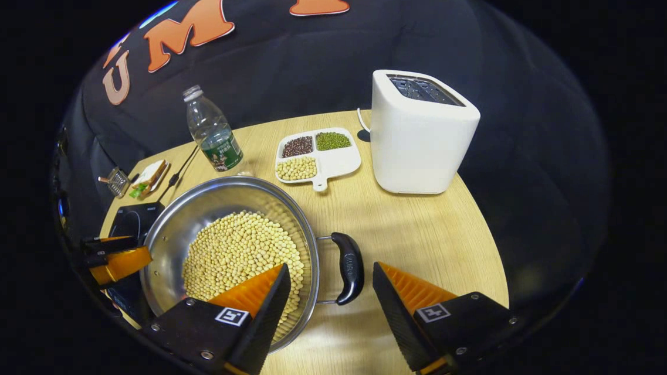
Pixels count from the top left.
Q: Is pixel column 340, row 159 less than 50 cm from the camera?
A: yep
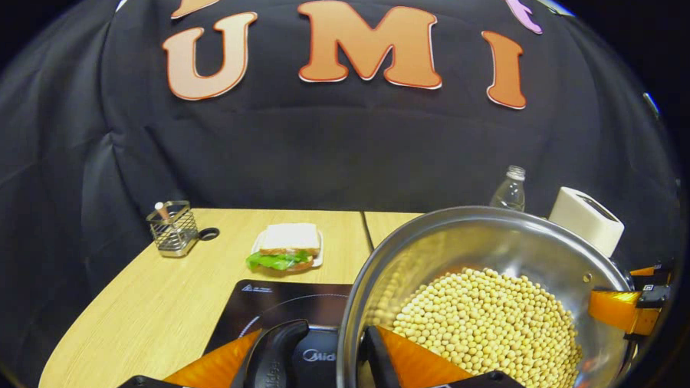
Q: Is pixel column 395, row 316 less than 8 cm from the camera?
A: nope
